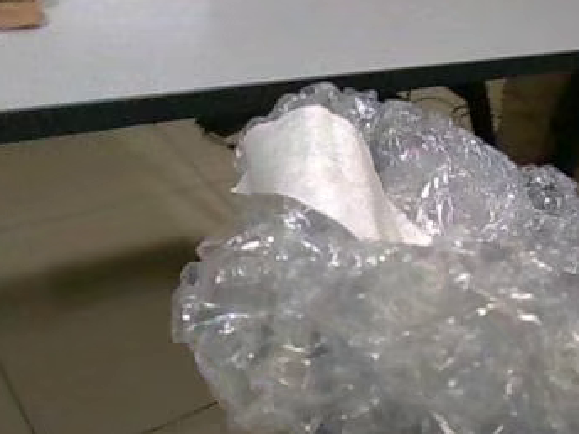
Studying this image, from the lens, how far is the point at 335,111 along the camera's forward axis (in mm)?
102

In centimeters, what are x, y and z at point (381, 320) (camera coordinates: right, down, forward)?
(0.9, 1.1, 7.0)

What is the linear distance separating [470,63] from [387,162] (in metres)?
0.376

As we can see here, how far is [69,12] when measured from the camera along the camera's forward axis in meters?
0.420

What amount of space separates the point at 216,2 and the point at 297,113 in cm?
39.4

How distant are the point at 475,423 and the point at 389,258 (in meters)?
0.022

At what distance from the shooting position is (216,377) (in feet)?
0.229

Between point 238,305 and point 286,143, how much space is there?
28 millimetres

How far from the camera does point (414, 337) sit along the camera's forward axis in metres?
0.068

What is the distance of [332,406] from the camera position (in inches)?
2.57

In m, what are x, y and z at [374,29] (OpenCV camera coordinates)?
(0.058, -0.126, 0.475)

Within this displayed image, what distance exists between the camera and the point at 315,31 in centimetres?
45.6

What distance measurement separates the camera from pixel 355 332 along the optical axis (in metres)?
0.069

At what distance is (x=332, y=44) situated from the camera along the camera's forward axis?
442 mm

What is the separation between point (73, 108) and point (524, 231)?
280mm

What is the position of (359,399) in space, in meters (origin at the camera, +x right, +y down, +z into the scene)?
(0.007, 0.018, 0.065)

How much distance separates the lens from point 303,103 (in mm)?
106

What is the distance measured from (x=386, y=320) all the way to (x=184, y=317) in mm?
22
